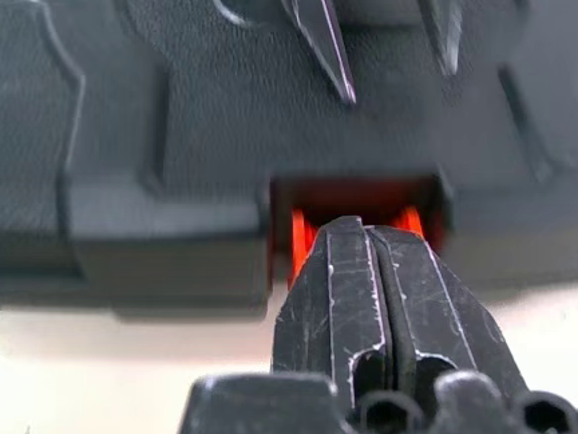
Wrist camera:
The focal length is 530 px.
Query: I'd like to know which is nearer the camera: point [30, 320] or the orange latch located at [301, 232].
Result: the orange latch located at [301, 232]
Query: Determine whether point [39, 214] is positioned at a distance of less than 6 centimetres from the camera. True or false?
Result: false
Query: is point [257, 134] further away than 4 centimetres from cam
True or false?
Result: true
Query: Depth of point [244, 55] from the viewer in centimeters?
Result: 11.9 centimetres
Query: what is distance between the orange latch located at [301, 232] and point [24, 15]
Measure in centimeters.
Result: 7.8 centimetres
